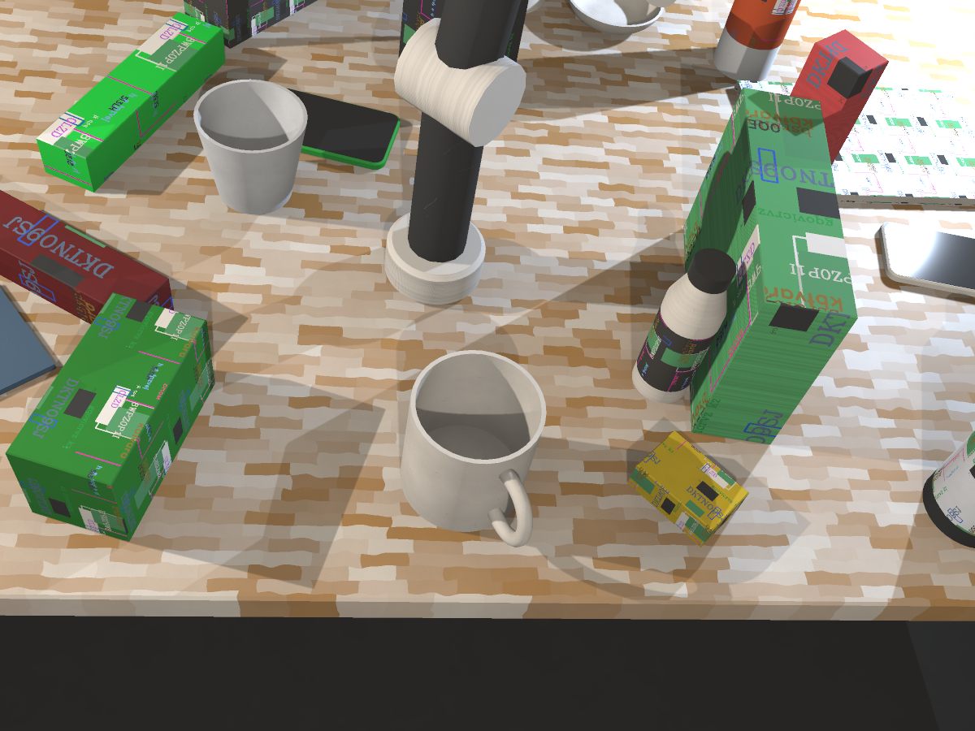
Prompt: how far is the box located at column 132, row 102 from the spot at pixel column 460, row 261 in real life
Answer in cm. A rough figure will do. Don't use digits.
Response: thirty-one centimetres

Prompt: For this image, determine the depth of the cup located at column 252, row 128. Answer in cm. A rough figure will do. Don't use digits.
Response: eighty-three centimetres

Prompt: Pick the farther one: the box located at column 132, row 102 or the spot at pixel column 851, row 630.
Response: the spot at pixel column 851, row 630

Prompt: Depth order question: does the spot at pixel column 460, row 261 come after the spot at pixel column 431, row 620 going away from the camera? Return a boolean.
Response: false

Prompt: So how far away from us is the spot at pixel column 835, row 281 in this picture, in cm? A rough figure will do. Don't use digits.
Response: sixty-five centimetres

